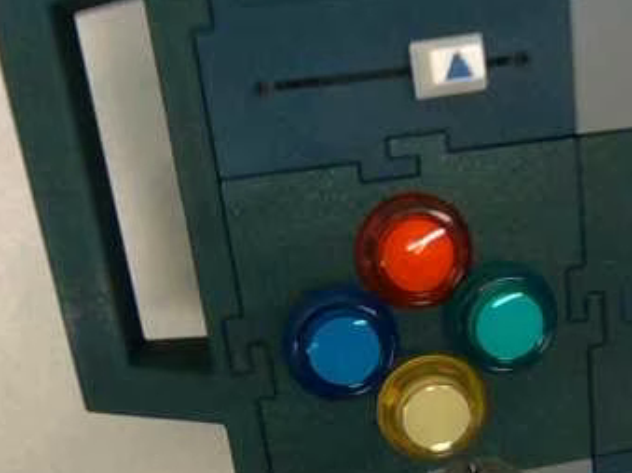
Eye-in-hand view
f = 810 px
Is the red button at (412, 250) small enough across to fit a 0.5 inches opening? Reply YES or NO. Answer: NO
Is the yellow button at (431, 408) small enough across to fit a 0.54 inches opening? Reply YES or NO. Answer: NO
